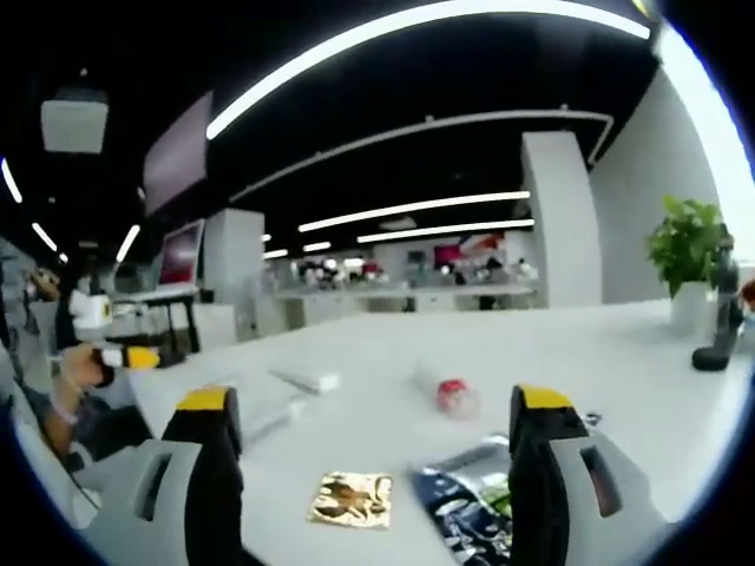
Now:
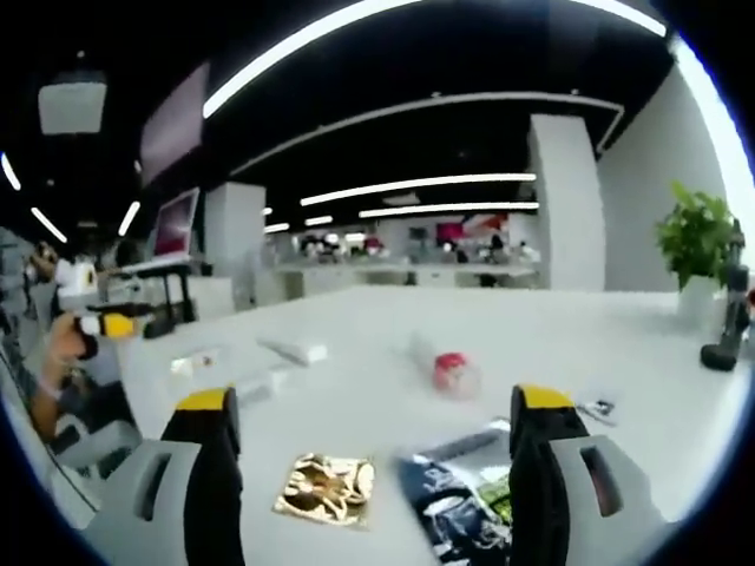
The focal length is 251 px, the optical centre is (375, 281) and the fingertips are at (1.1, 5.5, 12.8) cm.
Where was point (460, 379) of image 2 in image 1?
[461, 401]
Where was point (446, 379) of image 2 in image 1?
[449, 402]
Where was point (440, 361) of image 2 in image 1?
[443, 386]
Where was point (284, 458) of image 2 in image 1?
[312, 476]
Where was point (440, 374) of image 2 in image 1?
[443, 398]
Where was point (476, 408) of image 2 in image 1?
[476, 427]
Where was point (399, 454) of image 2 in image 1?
[411, 468]
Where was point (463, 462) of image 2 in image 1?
[466, 472]
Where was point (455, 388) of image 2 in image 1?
[457, 410]
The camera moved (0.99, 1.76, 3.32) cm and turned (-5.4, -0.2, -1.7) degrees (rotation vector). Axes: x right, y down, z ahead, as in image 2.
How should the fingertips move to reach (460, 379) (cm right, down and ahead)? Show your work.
In image 1: (461, 401)
Lens distortion: too large to triangulate
Estimated depth ≈ 24.9 cm
Right of the camera ≈ 9.4 cm
Down from the camera ≈ 10.7 cm
Offset = (right, down, depth) − fingertips = (9.4, 10.7, 24.9) − (1.1, 5.5, 12.8) = (8.3, 5.2, 12.1) cm
If I closed now, would that point be between the fingertips? no
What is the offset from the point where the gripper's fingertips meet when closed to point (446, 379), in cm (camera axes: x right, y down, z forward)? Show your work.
In image 1: (449, 402)
Lens distortion: too large to triangulate
Estimated depth ≈ 26.6 cm
Right of the camera ≈ 8.2 cm
Down from the camera ≈ 11.3 cm
Offset = (right, down, depth) − fingertips = (8.2, 11.3, 26.6) − (1.1, 5.5, 12.8) = (7.1, 5.8, 13.8) cm
If I closed now, would that point be between the fingertips? no
